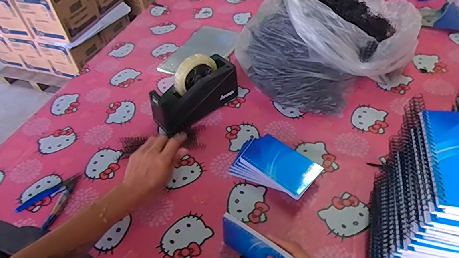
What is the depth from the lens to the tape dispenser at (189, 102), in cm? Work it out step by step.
Edge pixels: (153, 119), (236, 70)
True size across the view ≈ 21.7 cm
Apparent size = √((236 - 153)² + (119 - 70)²) = 96 px
Focal length ≈ 310 px
Depth = focal length · true size / apparent size = 310 · 21.7 / 96 = 70.1 cm
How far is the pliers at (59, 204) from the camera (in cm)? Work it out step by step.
Edge pixels: (81, 175), (40, 227)
True size across the view ≈ 12.7 cm
Apparent size = √((81 - 40)² + (227 - 175)²) = 66 px
Depth = focal length · true size / apparent size = 310 · 12.7 / 66 = 59.7 cm
